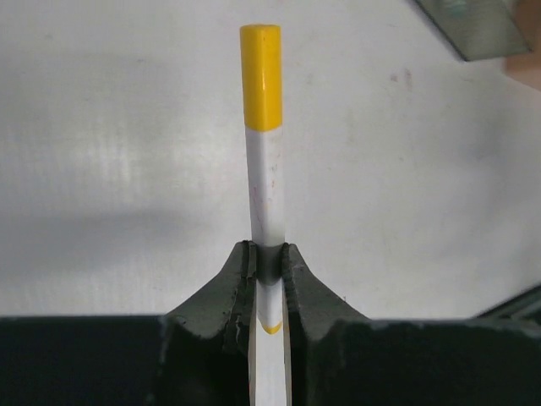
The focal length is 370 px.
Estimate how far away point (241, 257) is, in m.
0.12
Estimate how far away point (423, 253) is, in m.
0.32
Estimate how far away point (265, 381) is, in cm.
24.9
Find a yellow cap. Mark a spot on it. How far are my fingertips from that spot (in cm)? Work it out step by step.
Where the fingertips would meet: pixel (271, 253), depth ≈ 14.9 cm
Yellow cap: pixel (259, 35), depth ≈ 10.2 cm
Ahead = object depth - fingertip depth = 10.2 - 14.9 = -4.7 cm
Right of the fingertips ≈ -0.3 cm
Down from the fingertips ≈ -6.6 cm
Straight-line distance = sqrt(ahead^2 + right^2 + down^2) = sqrt((-4.7)^2 + (-0.3)^2 + (-6.6)^2) = 8.1 cm
